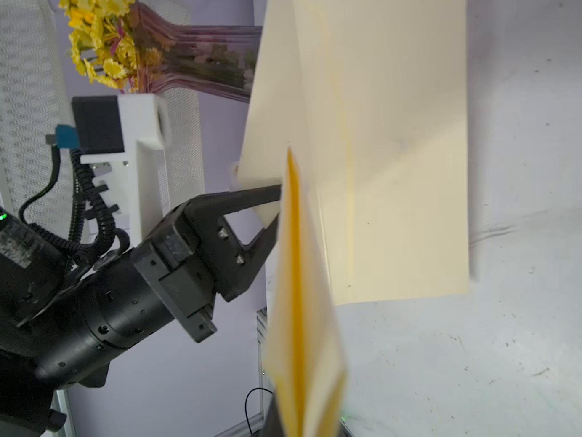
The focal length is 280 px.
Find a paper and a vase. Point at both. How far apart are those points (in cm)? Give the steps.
Paper: at (358, 95), depth ≈ 20.1 cm
Vase: at (203, 58), depth ≈ 32.2 cm
Difference across the image ≈ 17.3 cm
Depth difference = 32.2 - 20.1 = 12.1 cm
Distance = √(difference across the image² + depth difference²) = √(17.3² + 12.1²) = 21.1 cm
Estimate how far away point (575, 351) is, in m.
0.18
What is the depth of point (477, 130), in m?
0.21
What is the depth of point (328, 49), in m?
0.19
